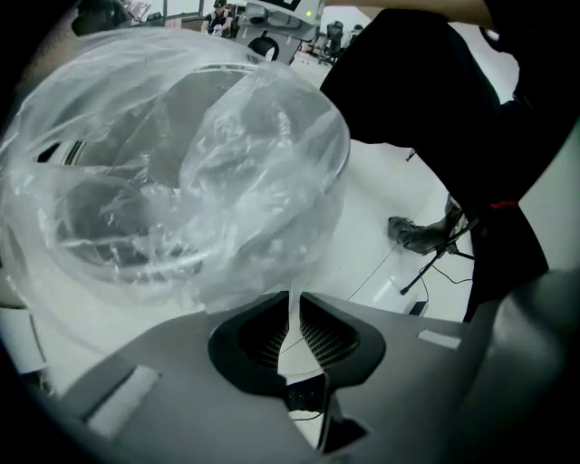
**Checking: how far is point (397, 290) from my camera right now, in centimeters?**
Close to 41.6 cm.

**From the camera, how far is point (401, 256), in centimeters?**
It's about 47.5 cm away.

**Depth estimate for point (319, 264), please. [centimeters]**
37.4 cm.

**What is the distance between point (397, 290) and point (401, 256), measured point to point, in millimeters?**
About 144 mm, straight-line.

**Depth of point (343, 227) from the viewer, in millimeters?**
Maybe 436 mm.

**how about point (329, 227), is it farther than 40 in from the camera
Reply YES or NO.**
NO.

